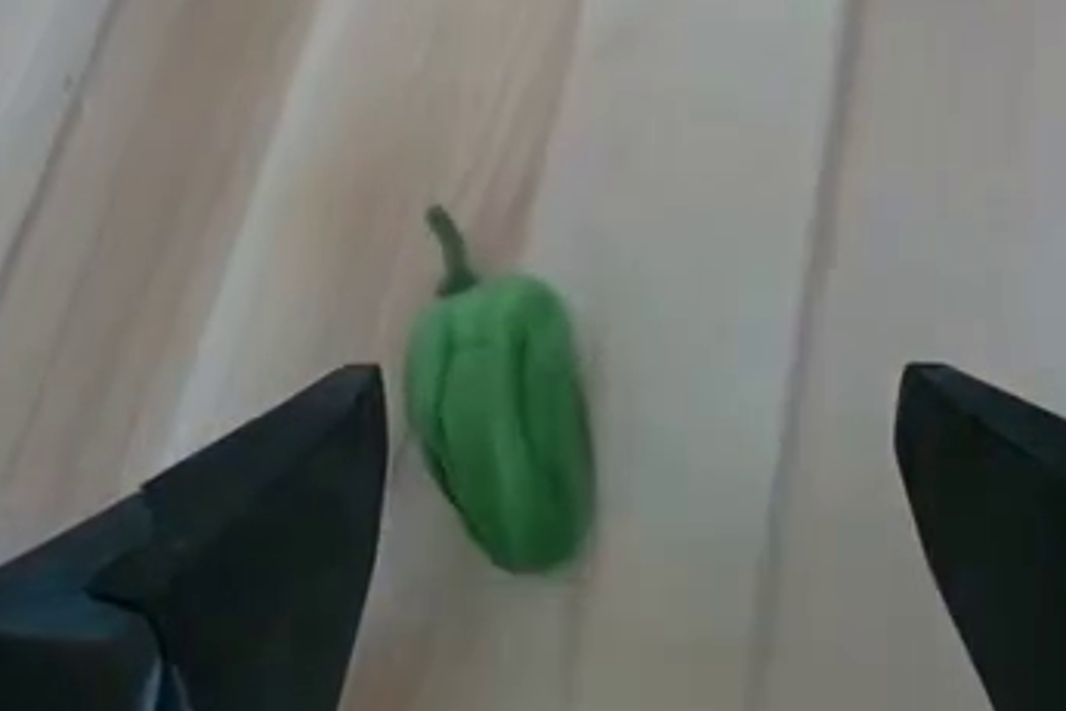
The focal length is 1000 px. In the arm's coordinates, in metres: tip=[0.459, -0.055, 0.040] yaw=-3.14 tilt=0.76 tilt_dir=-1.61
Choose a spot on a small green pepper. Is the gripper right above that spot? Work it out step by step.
Small green pepper: at (495, 406)
Where the gripper would land: (610, 479)
Offset right in the image: about -0.016 m
Offset up in the image: about 0.006 m
Image right, in the arm's axes = (cos(yaw), sin(yaw)) = (cos(-3.14), sin(-3.14)) = (-1.000, -0.002)
Image up, in the arm's axes = (-sin(yaw), cos(yaw)) = (0.002, -1.000)
Move = offset right * image right + offset up * image up = -0.016 * (-1.000, -0.002) + 0.006 * (0.002, -1.000) = (0.016, -0.006) m
New position = tip + move = (0.459, -0.055) + (0.016, -0.006) = (0.475, -0.061) m
Distance to move = sqrt(0.016^2 + (-0.006)^2) = 0.017 m
Lined up (within 0.02 m)? 0.017 < 0.02, so yes
